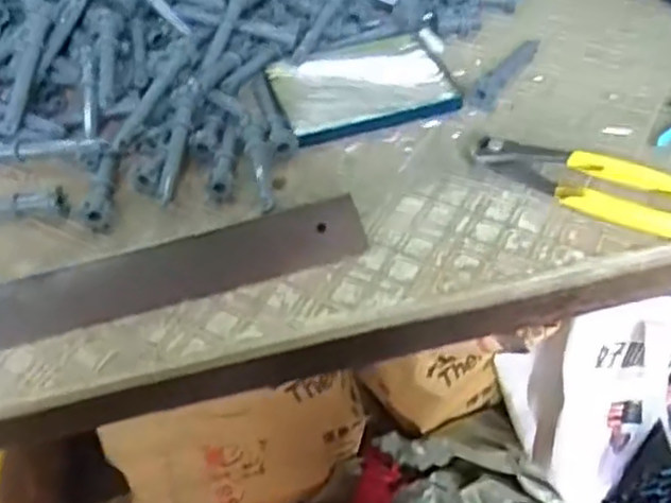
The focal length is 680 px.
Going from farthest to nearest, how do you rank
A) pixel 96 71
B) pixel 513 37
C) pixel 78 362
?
pixel 513 37 > pixel 96 71 > pixel 78 362

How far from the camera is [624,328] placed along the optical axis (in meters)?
0.712

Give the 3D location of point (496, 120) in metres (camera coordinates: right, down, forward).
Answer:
(0.112, -0.092, 0.476)

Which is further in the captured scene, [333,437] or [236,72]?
[333,437]

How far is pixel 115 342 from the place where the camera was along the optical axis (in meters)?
0.367

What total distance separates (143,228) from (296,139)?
0.381ft

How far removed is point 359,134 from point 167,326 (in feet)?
0.640

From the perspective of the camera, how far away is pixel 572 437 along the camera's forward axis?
767 mm

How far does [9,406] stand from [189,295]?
0.350ft

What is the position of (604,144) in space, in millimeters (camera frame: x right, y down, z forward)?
(180, -71, 455)

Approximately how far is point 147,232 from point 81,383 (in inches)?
4.37

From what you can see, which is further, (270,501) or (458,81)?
(270,501)

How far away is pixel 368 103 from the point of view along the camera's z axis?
0.489 metres

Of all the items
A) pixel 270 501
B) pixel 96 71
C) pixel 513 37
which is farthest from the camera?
pixel 270 501

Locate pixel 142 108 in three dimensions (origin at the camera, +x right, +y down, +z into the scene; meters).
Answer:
(-0.130, -0.096, 0.460)

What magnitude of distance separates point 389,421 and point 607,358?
408 millimetres

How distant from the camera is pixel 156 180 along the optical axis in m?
0.432

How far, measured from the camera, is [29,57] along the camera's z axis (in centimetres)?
46.5

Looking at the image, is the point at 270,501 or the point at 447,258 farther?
the point at 270,501

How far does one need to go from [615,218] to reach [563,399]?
39.5 cm

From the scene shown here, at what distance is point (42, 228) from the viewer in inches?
17.02

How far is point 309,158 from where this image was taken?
0.458 m

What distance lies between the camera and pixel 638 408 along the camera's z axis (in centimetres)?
75.8
